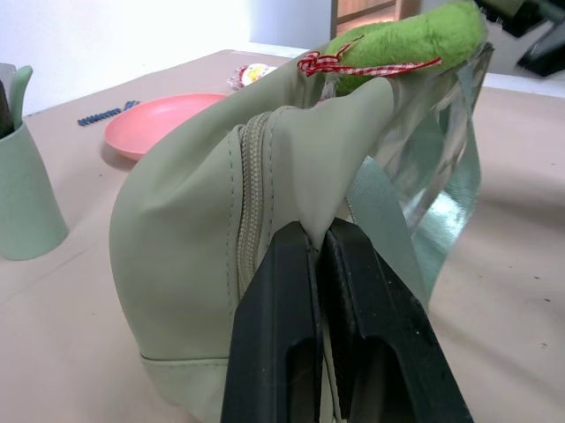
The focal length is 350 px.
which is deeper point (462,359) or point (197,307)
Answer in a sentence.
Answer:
That's point (462,359).
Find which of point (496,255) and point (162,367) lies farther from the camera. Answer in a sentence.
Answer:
My answer is point (496,255).
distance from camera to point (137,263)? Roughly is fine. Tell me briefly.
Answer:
Maybe 115 mm.
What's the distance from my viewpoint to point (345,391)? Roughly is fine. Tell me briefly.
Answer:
Estimated at 66 mm.
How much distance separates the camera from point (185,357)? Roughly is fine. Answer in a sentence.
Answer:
It's 125 mm away.
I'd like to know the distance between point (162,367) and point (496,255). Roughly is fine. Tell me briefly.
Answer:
Just about 256 mm.
